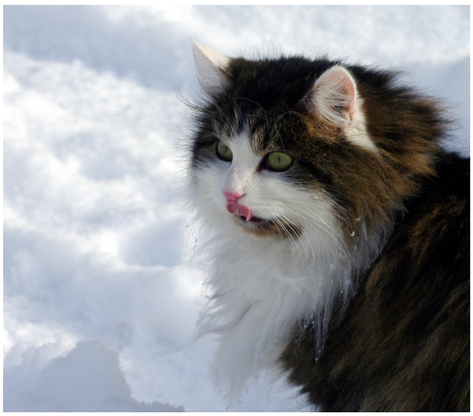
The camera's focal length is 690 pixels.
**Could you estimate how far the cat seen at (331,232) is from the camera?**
Around 0.480 m.

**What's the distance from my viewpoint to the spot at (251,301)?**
Roughly 0.525 m from the viewpoint.

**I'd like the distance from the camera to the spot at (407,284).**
The camera is 0.469 m from the spot at (407,284).

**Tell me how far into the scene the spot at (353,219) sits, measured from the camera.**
It's about 0.475 m away.

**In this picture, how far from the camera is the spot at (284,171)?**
It's roughly 0.472 m from the lens.

